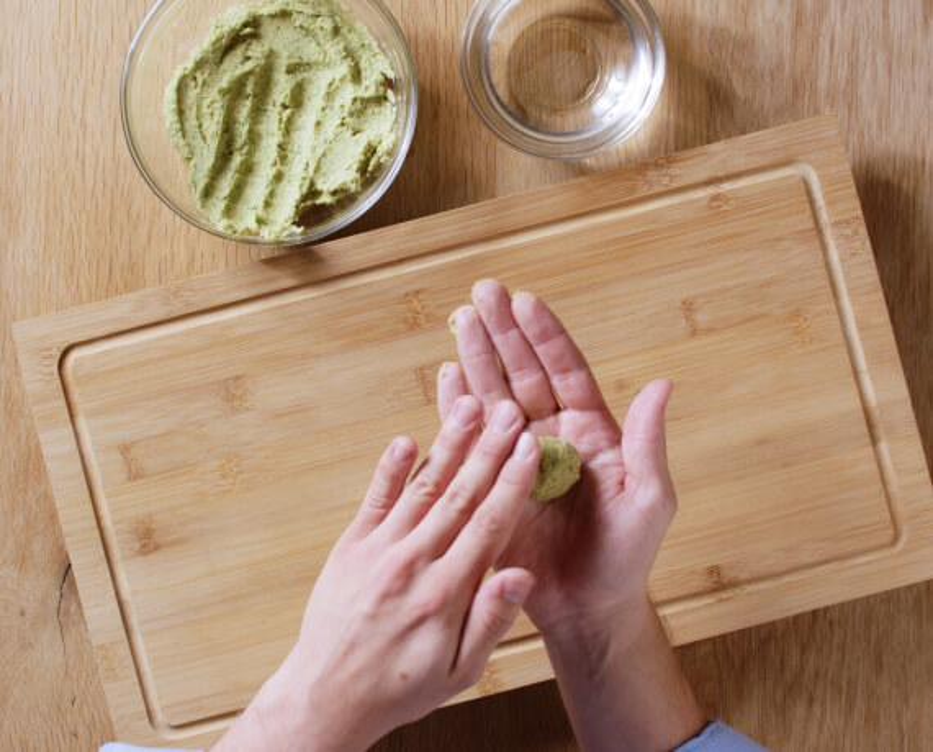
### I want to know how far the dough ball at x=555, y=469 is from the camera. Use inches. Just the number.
25.8

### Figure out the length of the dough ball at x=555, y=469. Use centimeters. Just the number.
3.3

